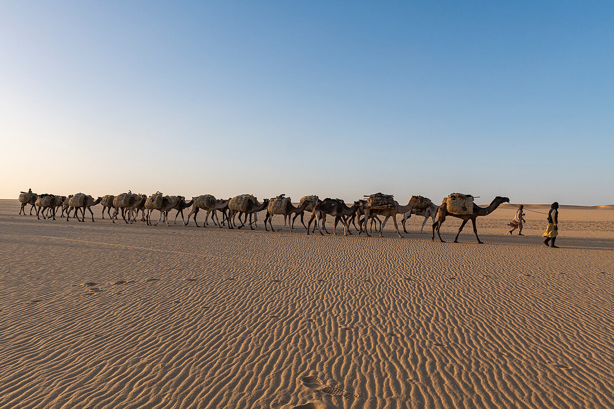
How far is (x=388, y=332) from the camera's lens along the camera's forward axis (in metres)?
5.26

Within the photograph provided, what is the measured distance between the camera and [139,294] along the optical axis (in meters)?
7.21

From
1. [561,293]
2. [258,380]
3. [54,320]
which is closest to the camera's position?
[258,380]

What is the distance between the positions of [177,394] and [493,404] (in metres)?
3.15

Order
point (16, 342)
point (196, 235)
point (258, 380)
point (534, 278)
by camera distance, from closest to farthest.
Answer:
point (258, 380), point (16, 342), point (534, 278), point (196, 235)

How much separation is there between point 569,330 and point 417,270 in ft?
15.9

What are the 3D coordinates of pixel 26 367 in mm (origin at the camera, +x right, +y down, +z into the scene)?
(-3240, 1883, 4004)

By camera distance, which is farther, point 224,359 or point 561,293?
point 561,293

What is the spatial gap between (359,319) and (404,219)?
17289 mm

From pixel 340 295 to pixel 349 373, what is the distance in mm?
3388

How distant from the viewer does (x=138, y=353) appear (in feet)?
14.5

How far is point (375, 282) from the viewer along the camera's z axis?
8586 millimetres

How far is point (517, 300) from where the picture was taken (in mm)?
7023

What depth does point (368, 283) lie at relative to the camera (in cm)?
845

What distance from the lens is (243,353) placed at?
4.47m

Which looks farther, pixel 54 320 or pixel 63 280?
pixel 63 280

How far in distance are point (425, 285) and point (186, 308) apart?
5.43 meters

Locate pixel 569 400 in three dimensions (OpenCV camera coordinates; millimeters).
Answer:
(2651, 1987, 3506)

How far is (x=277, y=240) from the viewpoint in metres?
17.9

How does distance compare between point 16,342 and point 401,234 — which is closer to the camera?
point 16,342

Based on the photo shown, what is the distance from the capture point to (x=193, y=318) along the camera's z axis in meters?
5.78

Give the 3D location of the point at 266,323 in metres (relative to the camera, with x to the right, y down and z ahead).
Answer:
(-0.65, 1.93, 5.59)

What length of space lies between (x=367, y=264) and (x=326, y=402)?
7.80 m
